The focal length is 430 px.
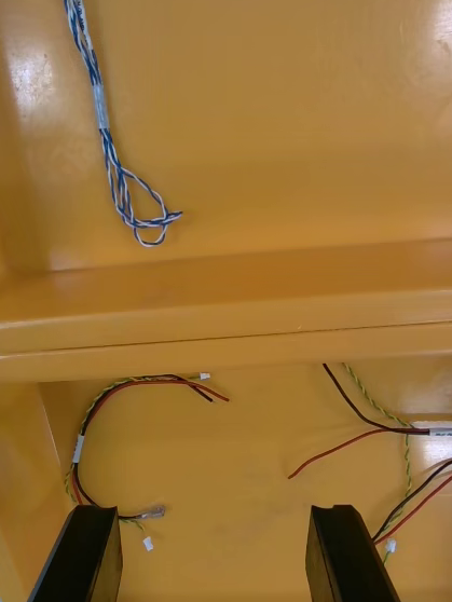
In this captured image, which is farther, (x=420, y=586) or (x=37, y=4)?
(x=420, y=586)

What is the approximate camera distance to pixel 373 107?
20.5 cm

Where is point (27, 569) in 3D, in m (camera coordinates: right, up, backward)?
(-0.116, -0.157, -0.240)

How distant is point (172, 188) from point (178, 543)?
25.0 cm

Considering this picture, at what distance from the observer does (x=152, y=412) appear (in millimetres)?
268

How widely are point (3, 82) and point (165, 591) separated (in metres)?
0.36

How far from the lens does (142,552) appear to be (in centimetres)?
30.9

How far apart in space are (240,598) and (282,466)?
0.430 ft

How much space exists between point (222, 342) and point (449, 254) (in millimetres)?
120

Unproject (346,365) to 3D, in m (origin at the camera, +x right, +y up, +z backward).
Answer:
(0.071, -0.038, -0.253)

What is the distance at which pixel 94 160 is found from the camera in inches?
8.51

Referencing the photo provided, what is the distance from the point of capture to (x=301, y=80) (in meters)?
0.20

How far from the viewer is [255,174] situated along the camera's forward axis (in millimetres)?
216

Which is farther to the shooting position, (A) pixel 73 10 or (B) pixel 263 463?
(B) pixel 263 463

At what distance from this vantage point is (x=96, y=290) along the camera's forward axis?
20.5cm

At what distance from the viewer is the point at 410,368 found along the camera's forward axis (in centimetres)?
25.3

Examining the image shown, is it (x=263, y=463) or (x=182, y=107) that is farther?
(x=263, y=463)
